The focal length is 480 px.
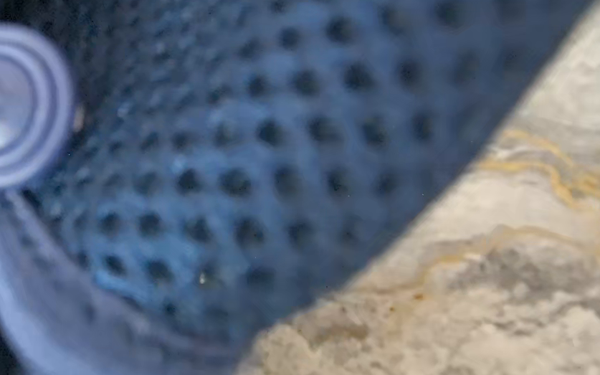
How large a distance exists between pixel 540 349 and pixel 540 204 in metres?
0.023

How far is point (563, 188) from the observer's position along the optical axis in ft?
0.327

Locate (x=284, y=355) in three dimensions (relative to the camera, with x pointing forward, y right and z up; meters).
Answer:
(0.104, -0.004, -0.032)

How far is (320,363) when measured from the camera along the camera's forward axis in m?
0.103

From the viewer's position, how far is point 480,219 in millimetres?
101

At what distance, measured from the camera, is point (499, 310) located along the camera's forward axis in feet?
0.328

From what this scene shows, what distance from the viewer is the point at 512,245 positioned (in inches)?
3.94

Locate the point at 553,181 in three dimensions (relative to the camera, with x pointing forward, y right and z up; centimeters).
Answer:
(10.0, 4.1, 0.2)

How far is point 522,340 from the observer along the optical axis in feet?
0.326

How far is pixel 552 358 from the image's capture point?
0.099m

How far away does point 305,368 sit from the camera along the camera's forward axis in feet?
0.340

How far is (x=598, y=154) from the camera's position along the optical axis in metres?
0.099

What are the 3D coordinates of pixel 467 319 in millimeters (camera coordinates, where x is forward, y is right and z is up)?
(100, 27, -21)
